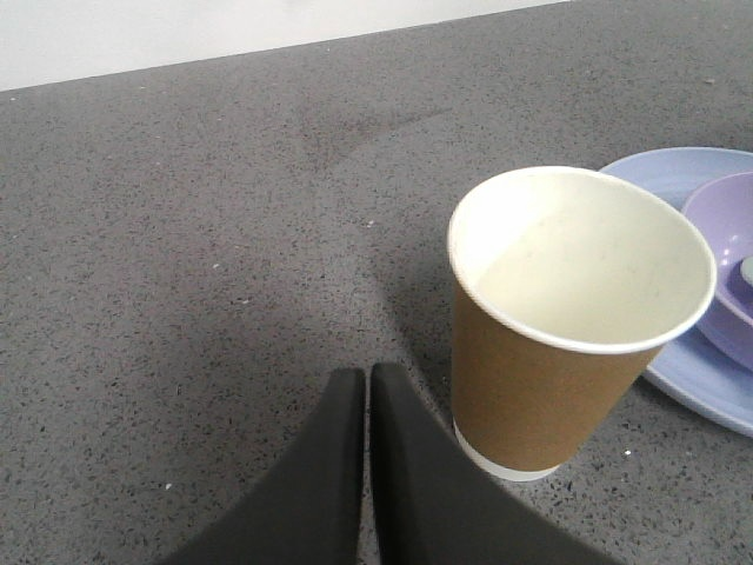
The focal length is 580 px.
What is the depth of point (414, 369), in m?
0.314
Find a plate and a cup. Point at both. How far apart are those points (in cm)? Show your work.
Plate: pixel (694, 381), depth ≈ 30.0 cm
Cup: pixel (553, 354), depth ≈ 18.1 cm
Gap across the image ≈ 11.5 cm
Depth gap = 30.0 − 18.1 = 11.9 cm
Straight-line distance = √(gap across the image² + depth gap²) = √(11.5² + 11.9²) = 16.5 cm
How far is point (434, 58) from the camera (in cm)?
52.7
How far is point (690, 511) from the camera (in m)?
0.263
